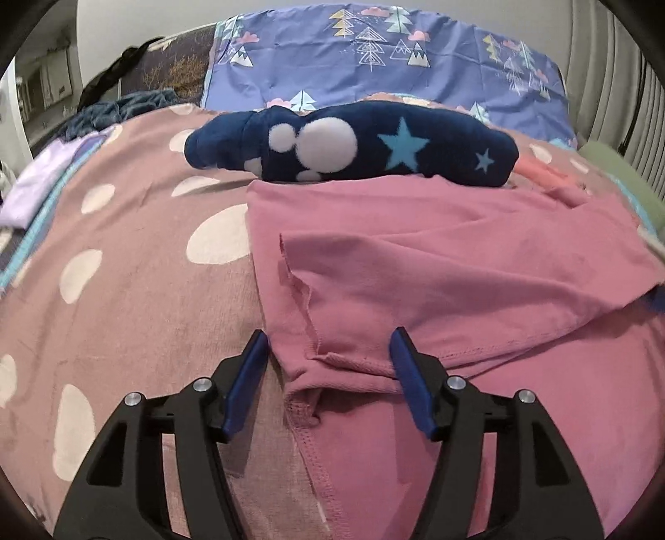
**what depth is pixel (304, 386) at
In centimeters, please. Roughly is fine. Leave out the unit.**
9

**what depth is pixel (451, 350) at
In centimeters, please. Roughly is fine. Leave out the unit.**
10

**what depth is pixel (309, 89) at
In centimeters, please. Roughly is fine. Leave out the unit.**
64

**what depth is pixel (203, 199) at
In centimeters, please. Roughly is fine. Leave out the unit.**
22

